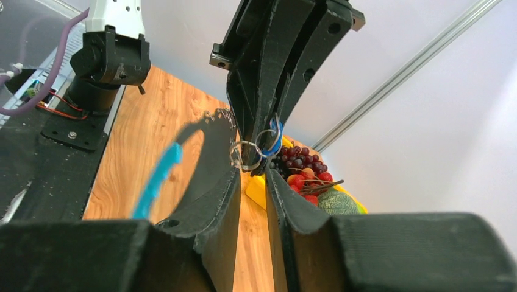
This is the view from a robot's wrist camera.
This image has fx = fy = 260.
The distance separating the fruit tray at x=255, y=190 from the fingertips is 40 cm.
